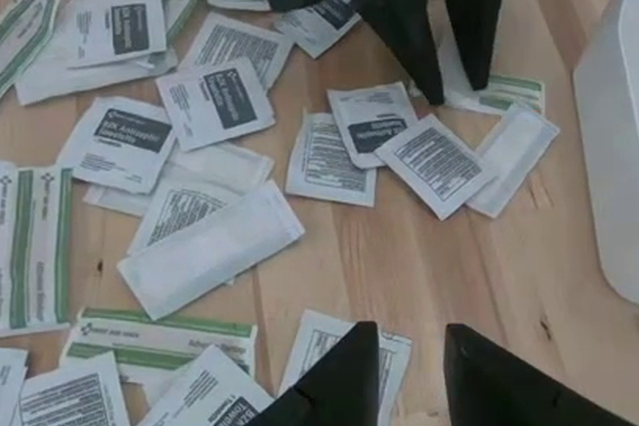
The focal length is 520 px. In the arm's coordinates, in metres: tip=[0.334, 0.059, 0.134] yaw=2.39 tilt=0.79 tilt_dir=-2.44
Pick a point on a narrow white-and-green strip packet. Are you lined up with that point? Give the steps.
Narrow white-and-green strip packet: pixel (30, 235)
Going straight down, the gripper lands at: (363, 416)
Offset right in the picture ≈ -0.164 m
Offset up in the picture ≈ 0.081 m
Picture right, in the arm's axes = (cos(yaw), sin(yaw)) = (cos(2.39), sin(2.39)) = (-0.731, 0.683)
Picture up, in the arm's axes = (-sin(yaw), cos(yaw)) = (-0.683, -0.731)
Move = offset right × picture right + offset up × picture up = -0.164 × (-0.731, 0.683) + 0.081 × (-0.683, -0.731) = (0.065, -0.171) m
New position = tip + move = (0.334, 0.059) + (0.065, -0.171) = (0.399, -0.112) m
Length of the move = √(0.065² + (-0.171)²) = 0.183 m
Lined up (within 0.02 m)? 0.183 ≥ 0.02, so no
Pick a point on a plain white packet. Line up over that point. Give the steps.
Plain white packet: pixel (177, 270)
Going straight down, the gripper lands at: (363, 416)
Offset right in the picture ≈ -0.093 m
Offset up in the picture ≈ 0.067 m
Picture right, in the arm's axes = (cos(yaw), sin(yaw)) = (cos(2.39), sin(2.39)) = (-0.731, 0.683)
Picture up, in the arm's axes = (-sin(yaw), cos(yaw)) = (-0.683, -0.731)
Move = offset right × picture right + offset up × picture up = -0.093 × (-0.731, 0.683) + 0.067 × (-0.683, -0.731) = (0.022, -0.112) m
New position = tip + move = (0.334, 0.059) + (0.022, -0.112) = (0.356, -0.053) m
Length of the move = √(0.022² + (-0.112)²) = 0.114 m
Lined up to begin with (within 0.02 m)? 0.114 ≥ 0.02, so no
